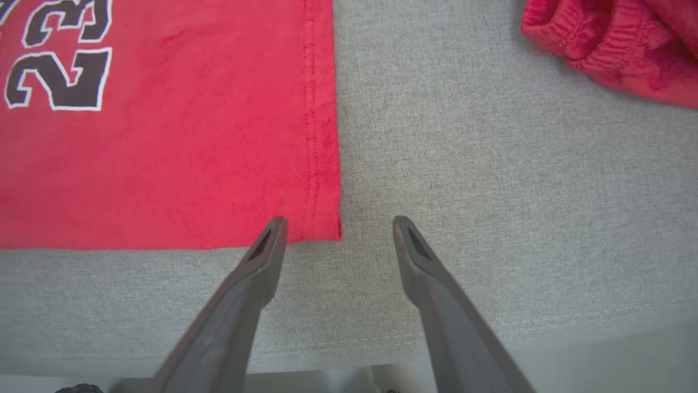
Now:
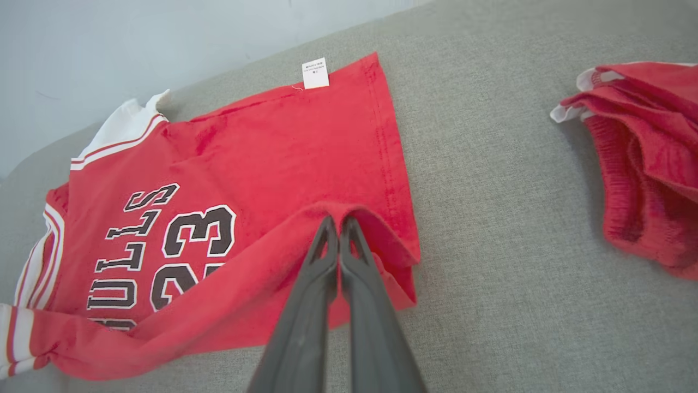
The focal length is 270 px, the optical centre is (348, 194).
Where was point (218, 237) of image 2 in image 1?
[92, 21]
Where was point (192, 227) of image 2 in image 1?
[61, 14]
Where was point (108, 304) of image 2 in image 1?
out of view
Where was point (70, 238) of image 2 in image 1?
out of view
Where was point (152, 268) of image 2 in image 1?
[10, 59]
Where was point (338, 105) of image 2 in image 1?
out of view
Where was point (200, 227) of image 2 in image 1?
[73, 14]
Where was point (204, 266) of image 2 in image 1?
[74, 53]
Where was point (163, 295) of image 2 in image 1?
[20, 87]
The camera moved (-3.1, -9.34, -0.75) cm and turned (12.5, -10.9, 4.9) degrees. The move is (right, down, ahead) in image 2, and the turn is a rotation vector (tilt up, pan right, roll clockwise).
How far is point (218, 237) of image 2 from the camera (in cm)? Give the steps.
Same point in image 1: (92, 21)
Lens distortion: too large to triangulate
Estimated depth: about 22.1 cm
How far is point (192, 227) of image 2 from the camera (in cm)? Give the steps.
Same point in image 1: (61, 14)
Lens distortion: too large to triangulate
Estimated depth: about 23.3 cm
